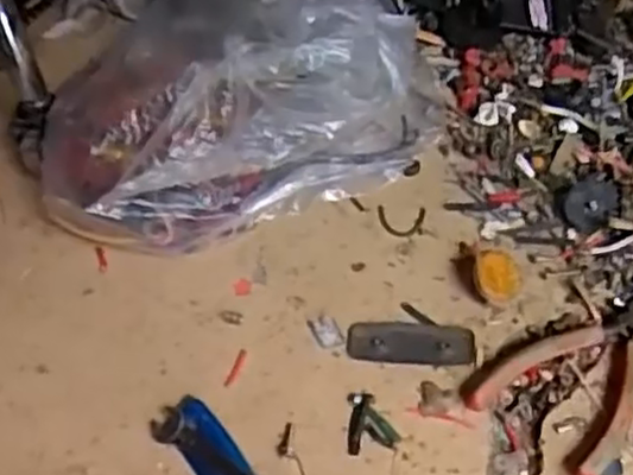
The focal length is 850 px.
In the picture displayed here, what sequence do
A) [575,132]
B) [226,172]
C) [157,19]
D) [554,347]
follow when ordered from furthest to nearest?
[157,19]
[575,132]
[226,172]
[554,347]

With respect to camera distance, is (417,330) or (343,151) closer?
(417,330)

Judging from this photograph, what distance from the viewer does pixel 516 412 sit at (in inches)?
21.91

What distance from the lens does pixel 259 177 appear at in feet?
2.103

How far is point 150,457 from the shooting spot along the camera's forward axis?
0.543 metres

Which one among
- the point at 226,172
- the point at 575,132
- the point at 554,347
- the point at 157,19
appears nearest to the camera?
the point at 554,347

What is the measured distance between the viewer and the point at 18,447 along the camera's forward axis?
558mm

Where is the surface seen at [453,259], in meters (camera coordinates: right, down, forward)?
(0.102, 0.016, 0.631)

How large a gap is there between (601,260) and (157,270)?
0.330 m

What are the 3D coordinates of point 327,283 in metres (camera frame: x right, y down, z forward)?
(0.008, 0.034, 0.627)

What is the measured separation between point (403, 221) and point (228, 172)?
0.138 m

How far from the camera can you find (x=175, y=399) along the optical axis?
1.867ft

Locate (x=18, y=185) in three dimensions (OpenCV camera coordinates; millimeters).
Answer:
(-238, -41, 697)

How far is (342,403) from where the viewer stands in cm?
56.1

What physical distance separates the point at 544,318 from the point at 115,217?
1.010 feet

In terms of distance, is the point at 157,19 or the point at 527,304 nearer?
the point at 527,304

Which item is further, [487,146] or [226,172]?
[487,146]

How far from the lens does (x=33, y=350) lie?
0.598 metres

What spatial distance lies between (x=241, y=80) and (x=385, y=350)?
20.7cm

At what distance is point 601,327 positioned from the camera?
1.908 feet

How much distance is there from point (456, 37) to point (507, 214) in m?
0.213

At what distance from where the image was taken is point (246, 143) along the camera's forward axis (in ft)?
2.013

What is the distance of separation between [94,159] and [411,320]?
9.82 inches
